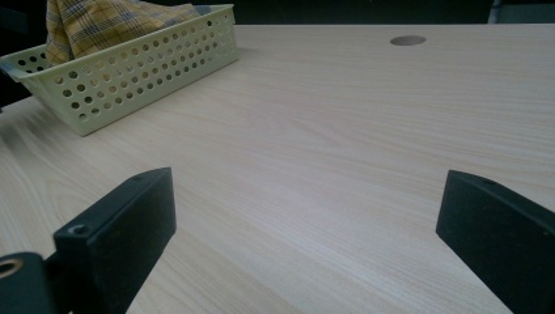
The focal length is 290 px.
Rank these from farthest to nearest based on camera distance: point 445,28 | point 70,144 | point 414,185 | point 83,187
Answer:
point 445,28
point 70,144
point 83,187
point 414,185

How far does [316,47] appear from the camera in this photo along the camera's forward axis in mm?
472

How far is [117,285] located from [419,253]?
0.484 feet

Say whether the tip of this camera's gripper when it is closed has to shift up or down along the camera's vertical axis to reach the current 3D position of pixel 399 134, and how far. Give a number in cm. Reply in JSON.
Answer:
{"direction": "up", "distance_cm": 2.6}

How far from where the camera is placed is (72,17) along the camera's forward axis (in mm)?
345

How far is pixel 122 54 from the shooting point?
350 mm

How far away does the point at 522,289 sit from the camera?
6.0cm

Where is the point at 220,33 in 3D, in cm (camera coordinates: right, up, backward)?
(-8.8, 19.3, -44.3)

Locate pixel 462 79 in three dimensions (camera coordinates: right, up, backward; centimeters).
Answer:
(19.7, 8.3, -30.0)

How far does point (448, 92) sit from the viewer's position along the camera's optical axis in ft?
0.932

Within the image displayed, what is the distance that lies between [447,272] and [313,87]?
0.843 feet

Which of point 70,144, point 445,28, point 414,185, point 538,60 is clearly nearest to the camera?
point 414,185

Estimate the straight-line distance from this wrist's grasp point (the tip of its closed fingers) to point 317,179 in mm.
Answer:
106

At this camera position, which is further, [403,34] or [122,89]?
[403,34]

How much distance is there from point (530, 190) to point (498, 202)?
5.92 inches

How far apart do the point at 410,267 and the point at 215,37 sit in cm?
41.0

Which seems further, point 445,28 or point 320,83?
point 445,28

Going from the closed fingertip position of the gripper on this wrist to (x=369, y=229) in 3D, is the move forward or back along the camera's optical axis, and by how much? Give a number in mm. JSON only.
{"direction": "forward", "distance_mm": 59}

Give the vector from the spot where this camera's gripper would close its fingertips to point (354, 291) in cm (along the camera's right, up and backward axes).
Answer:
(3.0, -6.2, -3.2)

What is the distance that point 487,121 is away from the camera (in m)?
0.236

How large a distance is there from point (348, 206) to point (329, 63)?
27.2 centimetres

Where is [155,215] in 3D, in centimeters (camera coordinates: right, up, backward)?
(-3.2, -1.5, -7.5)

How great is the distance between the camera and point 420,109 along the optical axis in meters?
0.267

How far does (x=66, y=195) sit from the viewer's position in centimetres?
25.7

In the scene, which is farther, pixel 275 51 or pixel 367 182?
pixel 275 51

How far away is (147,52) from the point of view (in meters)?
0.369

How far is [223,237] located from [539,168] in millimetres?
213
